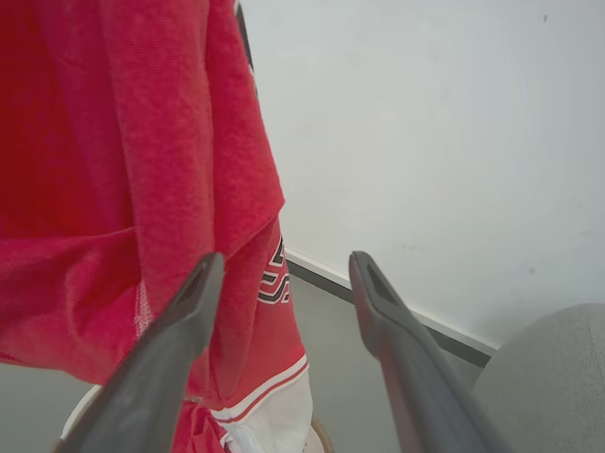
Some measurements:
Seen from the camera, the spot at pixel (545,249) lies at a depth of 49.2cm.
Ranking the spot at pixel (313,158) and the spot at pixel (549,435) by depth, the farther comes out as the spot at pixel (313,158).
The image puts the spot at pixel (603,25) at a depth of 37.2cm.
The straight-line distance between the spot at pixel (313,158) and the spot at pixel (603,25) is 44.1cm.
